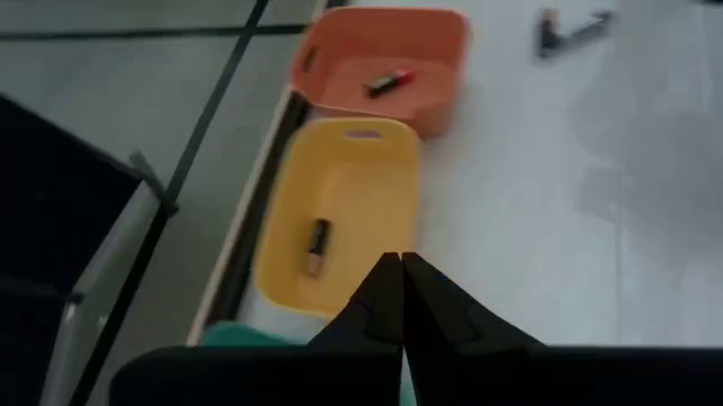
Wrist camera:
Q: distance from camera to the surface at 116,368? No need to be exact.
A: 128 centimetres
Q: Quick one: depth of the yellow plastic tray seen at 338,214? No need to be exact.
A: 33 centimetres
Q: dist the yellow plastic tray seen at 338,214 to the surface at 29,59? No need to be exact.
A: 298 centimetres
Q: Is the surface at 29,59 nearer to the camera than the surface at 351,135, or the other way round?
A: the surface at 351,135
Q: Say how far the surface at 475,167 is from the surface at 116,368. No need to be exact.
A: 150 centimetres
